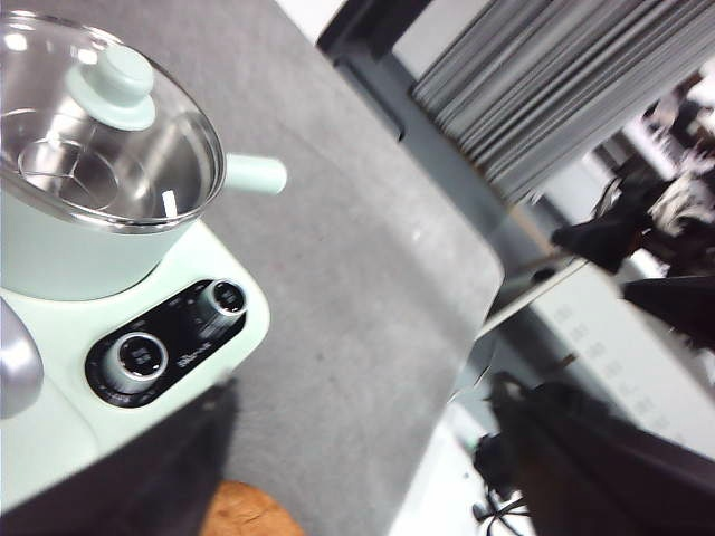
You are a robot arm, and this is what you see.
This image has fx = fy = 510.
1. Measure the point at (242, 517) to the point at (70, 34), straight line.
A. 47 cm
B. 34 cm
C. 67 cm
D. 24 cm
B.
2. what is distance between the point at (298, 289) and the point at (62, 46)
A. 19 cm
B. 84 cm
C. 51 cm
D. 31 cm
D.
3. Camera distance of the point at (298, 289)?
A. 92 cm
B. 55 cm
B.
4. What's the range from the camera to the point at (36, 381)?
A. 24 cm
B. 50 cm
A.
